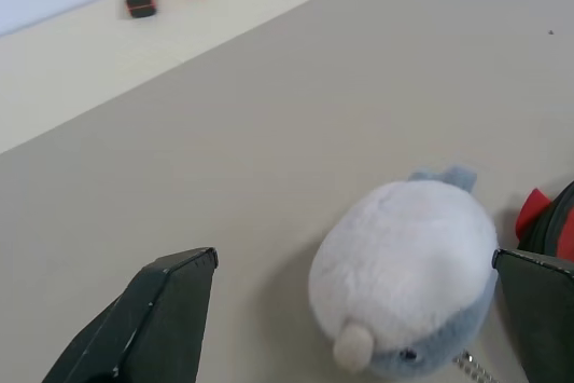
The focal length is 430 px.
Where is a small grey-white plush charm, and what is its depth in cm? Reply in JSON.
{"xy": [404, 277], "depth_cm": 13.5}
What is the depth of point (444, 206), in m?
0.15
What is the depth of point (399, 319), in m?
0.13
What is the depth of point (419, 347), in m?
0.14
